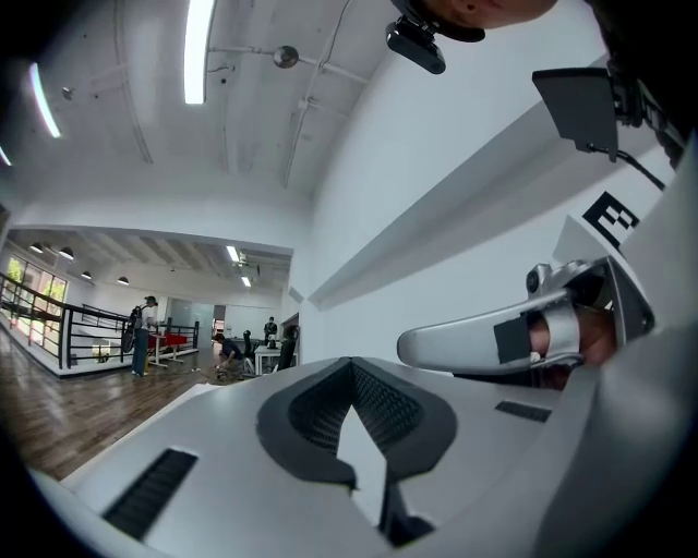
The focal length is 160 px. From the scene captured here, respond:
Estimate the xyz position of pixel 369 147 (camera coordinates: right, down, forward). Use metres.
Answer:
(0.113, -0.774, 0.820)

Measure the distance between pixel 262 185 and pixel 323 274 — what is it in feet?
5.960

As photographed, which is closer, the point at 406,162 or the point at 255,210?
the point at 406,162

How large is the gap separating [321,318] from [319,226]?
3.363 ft

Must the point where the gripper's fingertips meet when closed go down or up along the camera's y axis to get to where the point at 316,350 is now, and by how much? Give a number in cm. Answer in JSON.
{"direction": "down", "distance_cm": 73.2}

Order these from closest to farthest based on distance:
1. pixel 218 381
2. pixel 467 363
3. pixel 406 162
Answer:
1. pixel 467 363
2. pixel 406 162
3. pixel 218 381

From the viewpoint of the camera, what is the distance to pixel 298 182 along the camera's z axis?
6.989 ft

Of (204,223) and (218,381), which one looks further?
(218,381)

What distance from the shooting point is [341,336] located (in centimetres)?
127.7

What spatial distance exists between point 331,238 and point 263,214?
1328mm

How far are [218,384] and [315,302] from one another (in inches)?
110.31

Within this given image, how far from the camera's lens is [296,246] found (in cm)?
202.8

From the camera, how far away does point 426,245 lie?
2.074ft

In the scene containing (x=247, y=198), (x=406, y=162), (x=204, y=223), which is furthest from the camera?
(x=247, y=198)

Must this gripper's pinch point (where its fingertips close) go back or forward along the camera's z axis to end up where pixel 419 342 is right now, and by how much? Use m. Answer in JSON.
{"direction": "back", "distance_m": 0.020}

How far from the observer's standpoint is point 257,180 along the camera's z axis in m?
2.025

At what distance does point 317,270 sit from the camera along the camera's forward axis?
59.27 inches

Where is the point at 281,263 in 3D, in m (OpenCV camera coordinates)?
(-1.708, -0.382, 3.953)

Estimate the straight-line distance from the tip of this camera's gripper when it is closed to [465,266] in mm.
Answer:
531

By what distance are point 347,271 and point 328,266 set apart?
213 mm

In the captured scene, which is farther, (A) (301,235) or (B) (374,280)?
(A) (301,235)

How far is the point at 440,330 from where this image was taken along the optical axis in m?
0.083

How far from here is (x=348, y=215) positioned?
98.7 cm

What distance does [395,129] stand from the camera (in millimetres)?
596

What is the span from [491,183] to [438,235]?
26.2cm

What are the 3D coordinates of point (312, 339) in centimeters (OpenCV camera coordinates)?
(-41.0, 67.0, 171.5)

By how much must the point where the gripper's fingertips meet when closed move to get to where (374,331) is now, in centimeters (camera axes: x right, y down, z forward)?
(13.0, 24.8, 78.5)
